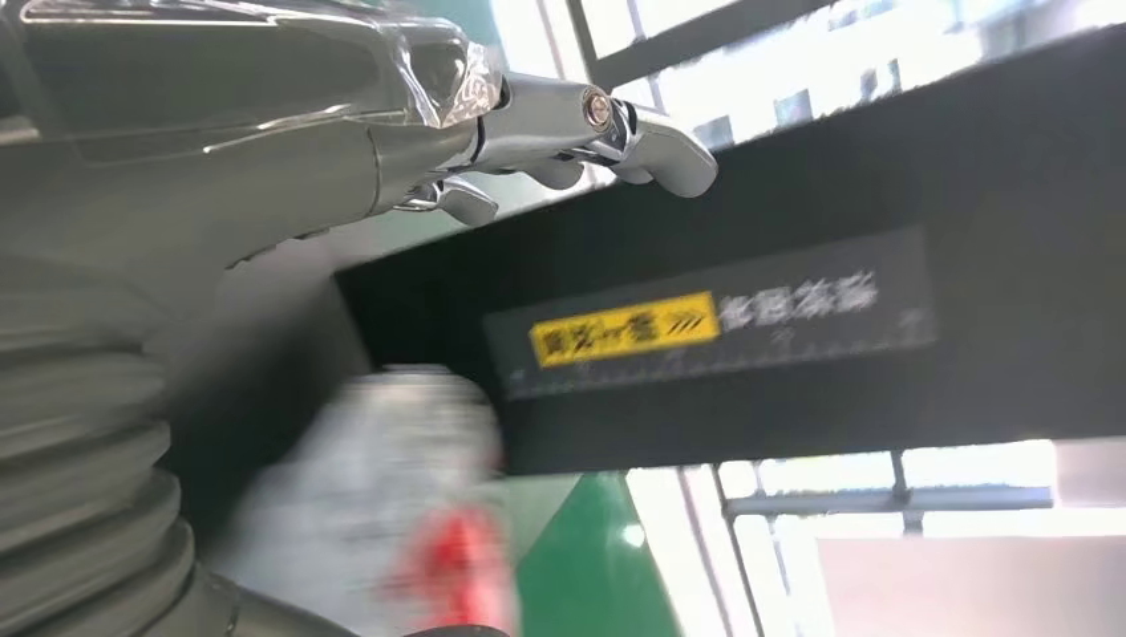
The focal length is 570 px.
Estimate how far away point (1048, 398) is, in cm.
18.0
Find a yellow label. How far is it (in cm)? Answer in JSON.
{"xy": [667, 324], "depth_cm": 22.6}
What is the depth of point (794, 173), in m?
0.189
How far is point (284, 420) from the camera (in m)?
0.255
